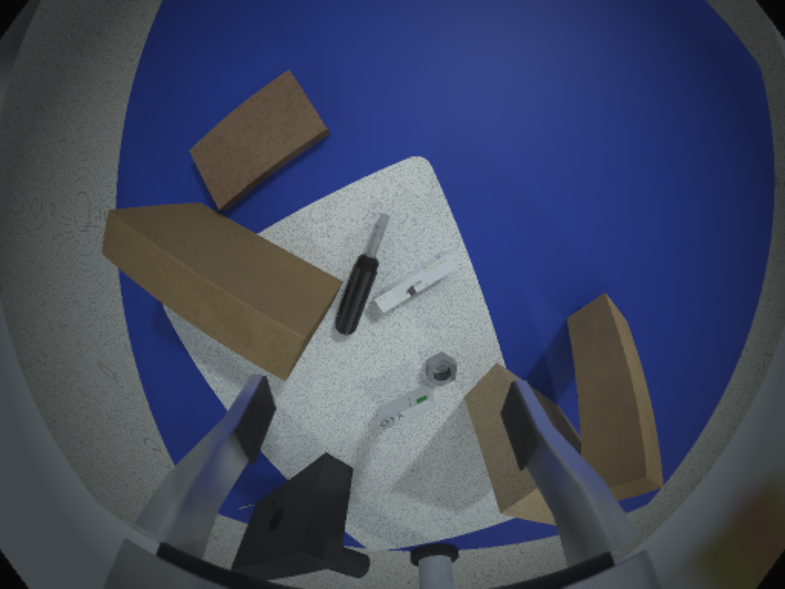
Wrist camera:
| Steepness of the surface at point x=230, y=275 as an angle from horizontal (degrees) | 90 |
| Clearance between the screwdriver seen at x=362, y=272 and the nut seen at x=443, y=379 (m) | 0.070 |
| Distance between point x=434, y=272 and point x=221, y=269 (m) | 0.147 |
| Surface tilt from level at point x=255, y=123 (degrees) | 0 |
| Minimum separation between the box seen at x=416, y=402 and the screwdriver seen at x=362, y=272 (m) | 0.084 |
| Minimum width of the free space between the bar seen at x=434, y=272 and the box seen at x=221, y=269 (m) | 0.029 |
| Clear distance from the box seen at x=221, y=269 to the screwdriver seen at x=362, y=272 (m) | 0.004 |
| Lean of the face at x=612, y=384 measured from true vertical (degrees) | 0 |
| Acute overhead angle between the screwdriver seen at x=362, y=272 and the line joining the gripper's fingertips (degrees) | 71 |
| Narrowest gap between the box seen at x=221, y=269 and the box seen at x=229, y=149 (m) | 0.006 |
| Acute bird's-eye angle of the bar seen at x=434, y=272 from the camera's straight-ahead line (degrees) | 55 |
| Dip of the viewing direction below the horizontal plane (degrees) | 73 |
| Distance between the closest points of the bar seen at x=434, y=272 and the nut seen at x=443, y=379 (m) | 0.064 |
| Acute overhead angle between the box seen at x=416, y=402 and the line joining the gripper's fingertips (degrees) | 33 |
